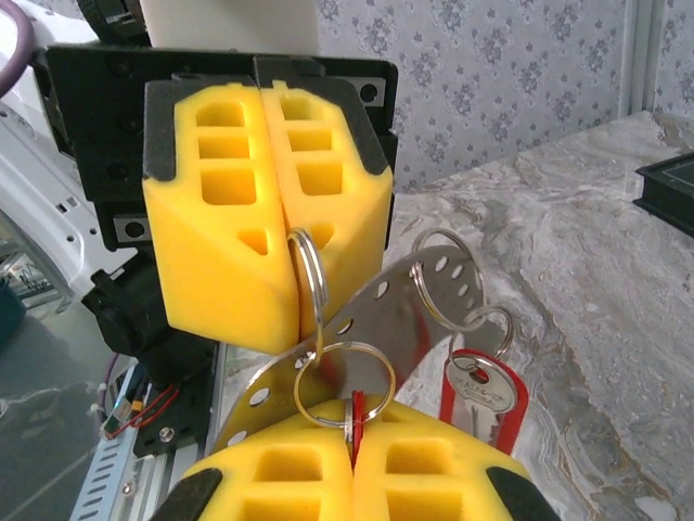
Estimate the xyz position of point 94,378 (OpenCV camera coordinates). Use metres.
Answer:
(-0.307, 0.142, 0.508)

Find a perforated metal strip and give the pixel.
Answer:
(407, 315)

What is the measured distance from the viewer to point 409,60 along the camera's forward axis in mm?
643

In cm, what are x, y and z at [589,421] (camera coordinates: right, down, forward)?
(17.4, 11.6, 30.2)

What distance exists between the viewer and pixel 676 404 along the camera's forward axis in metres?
0.29

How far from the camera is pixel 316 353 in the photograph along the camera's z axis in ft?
0.24

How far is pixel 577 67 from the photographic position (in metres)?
0.69

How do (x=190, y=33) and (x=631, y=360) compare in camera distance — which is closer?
(x=190, y=33)

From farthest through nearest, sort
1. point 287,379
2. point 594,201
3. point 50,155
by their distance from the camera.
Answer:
point 594,201 > point 50,155 > point 287,379

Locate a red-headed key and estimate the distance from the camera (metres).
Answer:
[355, 409], 0.079 metres

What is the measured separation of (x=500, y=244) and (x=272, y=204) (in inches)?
18.29

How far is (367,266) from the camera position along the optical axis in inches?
3.40

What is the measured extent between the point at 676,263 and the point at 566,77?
16.95 inches

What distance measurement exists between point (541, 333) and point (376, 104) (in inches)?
12.15

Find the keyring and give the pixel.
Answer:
(312,271)

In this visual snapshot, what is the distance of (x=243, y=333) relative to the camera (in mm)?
79

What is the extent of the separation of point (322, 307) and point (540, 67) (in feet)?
2.49

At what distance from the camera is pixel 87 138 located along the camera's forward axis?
0.384 ft

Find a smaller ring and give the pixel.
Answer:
(297, 382)

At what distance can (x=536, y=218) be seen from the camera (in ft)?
1.72

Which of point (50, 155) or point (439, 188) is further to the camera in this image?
point (439, 188)
